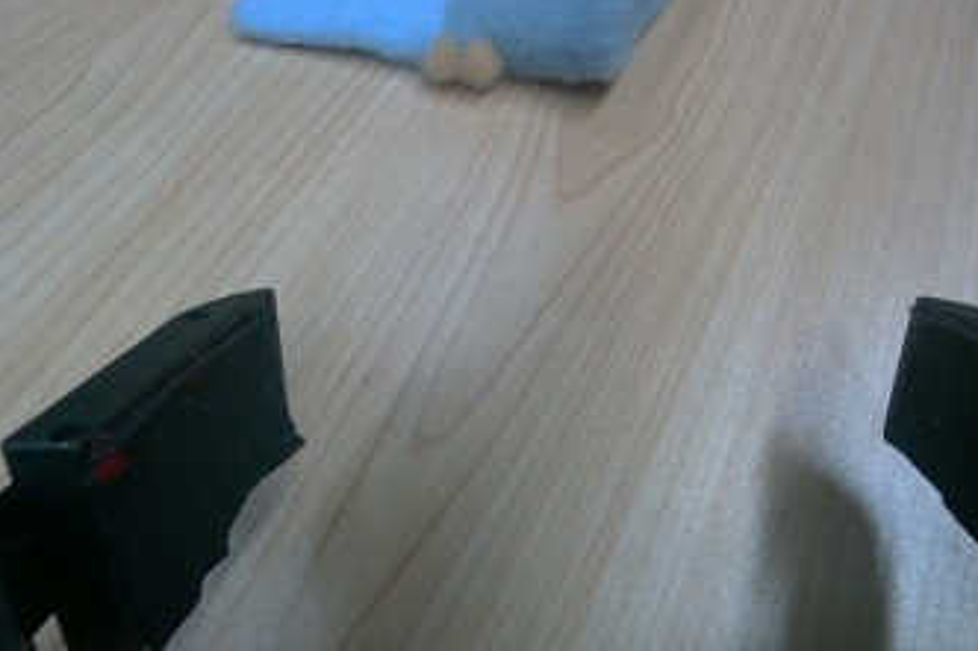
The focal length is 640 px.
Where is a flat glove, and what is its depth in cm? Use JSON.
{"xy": [493, 4], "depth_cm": 14.8}
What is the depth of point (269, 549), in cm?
10.0
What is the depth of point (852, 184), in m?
0.14
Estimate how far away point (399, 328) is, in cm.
12.0
